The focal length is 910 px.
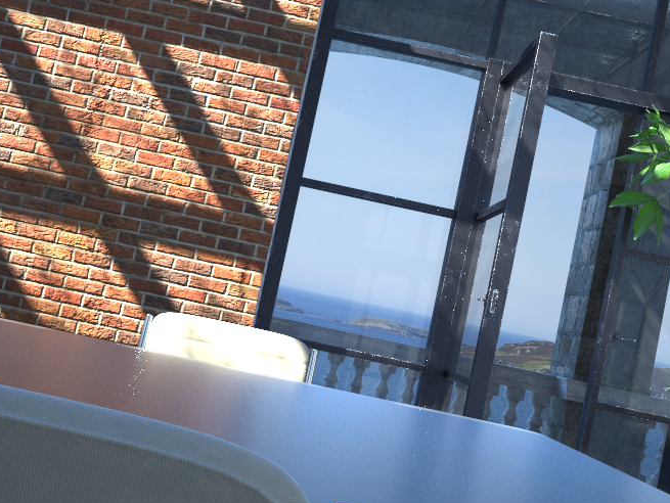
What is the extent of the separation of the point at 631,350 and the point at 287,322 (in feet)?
6.01

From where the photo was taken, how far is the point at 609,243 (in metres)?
8.04

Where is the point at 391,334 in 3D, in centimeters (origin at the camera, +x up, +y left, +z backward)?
(-44, -30, -479)

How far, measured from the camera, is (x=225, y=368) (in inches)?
96.5

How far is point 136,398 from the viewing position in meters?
1.43

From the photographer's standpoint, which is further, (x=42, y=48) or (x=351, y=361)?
(x=351, y=361)

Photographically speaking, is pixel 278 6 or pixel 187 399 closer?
pixel 187 399

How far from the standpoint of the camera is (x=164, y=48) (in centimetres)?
434

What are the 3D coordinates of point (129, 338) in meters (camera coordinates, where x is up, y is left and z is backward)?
(-0.41, 0.97, -4.24)

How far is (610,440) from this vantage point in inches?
190

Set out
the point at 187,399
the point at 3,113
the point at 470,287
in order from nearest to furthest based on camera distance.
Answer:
1. the point at 187,399
2. the point at 3,113
3. the point at 470,287

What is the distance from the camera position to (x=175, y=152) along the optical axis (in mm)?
4314

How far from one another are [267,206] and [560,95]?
1790 mm

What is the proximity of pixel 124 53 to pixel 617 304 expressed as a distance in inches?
112

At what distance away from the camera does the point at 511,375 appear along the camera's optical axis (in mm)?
8141

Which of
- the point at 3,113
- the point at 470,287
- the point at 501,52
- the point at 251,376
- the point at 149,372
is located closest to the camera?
the point at 149,372

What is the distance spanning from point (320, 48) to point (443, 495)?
391 centimetres

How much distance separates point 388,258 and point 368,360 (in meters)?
0.55

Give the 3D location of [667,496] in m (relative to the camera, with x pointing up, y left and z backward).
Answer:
(-0.44, -0.60, -1.66)

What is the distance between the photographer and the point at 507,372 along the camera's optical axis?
26.7 ft

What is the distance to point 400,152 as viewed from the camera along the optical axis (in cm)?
486

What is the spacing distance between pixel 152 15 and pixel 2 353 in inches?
119

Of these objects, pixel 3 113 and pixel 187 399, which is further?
pixel 3 113
